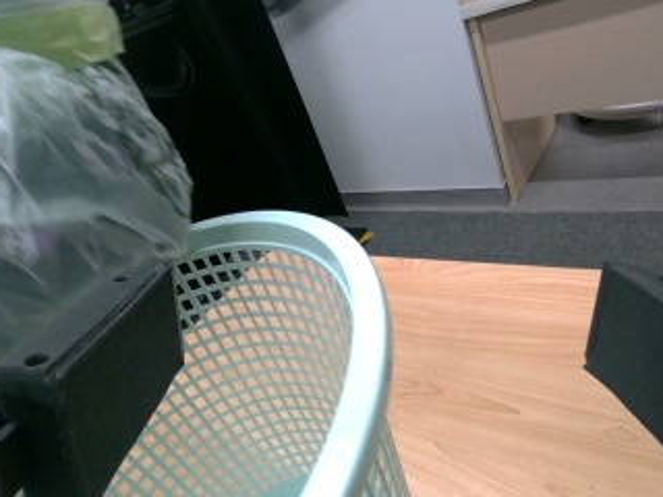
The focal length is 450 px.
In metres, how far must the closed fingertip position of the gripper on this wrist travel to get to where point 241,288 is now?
0.17

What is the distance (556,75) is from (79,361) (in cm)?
152.0

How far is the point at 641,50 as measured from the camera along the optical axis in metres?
1.15

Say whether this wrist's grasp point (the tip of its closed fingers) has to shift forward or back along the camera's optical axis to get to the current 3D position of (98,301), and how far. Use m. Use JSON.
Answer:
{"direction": "back", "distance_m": 0.033}

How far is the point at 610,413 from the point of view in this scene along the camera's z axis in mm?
339

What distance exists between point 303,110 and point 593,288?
4.343 ft

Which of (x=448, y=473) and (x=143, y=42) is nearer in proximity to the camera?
(x=448, y=473)

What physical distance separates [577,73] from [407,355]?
119.0 centimetres

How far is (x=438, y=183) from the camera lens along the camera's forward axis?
1759 mm

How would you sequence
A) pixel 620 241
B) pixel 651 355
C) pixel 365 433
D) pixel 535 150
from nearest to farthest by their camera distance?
pixel 651 355 < pixel 365 433 < pixel 620 241 < pixel 535 150

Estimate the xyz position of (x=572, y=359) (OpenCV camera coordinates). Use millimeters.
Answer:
(212, 97, 387)

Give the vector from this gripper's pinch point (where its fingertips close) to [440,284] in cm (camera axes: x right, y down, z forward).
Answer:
(11.8, 3.7, 42.4)

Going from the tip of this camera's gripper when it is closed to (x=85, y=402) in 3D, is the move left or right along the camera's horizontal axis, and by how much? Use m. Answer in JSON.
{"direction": "left", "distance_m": 0.048}

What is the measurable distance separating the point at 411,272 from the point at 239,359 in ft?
1.09

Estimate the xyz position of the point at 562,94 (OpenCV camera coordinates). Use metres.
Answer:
(0.697, -0.466, 1.330)

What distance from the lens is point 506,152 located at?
1.54 metres

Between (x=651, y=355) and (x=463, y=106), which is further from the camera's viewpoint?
(x=463, y=106)

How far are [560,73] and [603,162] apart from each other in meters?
0.48

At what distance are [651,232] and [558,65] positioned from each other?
55.0 centimetres

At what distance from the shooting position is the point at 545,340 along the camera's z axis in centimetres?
41.4

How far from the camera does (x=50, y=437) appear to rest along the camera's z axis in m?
0.06

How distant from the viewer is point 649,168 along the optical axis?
1461mm

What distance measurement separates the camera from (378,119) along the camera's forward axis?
5.602ft

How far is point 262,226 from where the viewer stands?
24.0 centimetres

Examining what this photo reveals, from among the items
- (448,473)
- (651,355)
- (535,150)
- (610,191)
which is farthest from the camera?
(535,150)

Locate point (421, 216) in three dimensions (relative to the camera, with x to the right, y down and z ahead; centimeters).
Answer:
(36.2, -12.9, 179.7)
